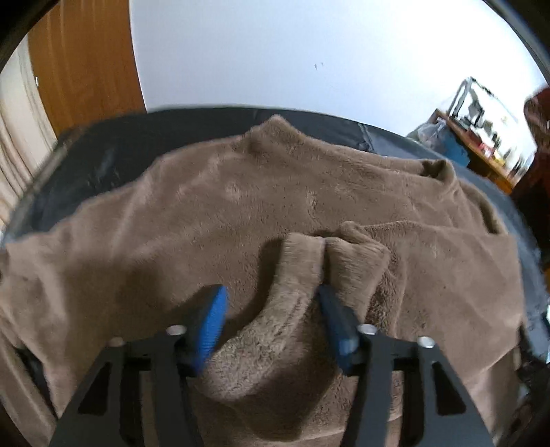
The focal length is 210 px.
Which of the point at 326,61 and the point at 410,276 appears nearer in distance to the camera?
the point at 410,276

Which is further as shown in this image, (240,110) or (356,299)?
(240,110)

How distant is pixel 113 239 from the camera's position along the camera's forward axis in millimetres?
129

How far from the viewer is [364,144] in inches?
9.43

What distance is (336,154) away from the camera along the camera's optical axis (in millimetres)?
166

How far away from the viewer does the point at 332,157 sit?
0.17 m

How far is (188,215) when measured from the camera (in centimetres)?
14.3

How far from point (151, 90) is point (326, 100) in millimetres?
1248

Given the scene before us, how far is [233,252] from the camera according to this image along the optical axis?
12.8cm

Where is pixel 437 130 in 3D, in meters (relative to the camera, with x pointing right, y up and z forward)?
(1.203, 0.737, 1.014)

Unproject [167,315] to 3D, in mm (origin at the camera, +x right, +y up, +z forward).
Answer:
(-59, -48, 106)

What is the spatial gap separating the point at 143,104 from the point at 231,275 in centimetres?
173.7

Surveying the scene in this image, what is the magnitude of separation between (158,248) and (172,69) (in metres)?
1.51

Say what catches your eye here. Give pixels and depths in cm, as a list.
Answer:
- brown fleece sleeve (296, 296): 10.6 cm

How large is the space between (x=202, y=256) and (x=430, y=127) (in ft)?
5.70

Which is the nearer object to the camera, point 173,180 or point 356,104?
point 173,180

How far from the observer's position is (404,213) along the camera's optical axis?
15.0 cm

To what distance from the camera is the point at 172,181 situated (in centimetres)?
16.0
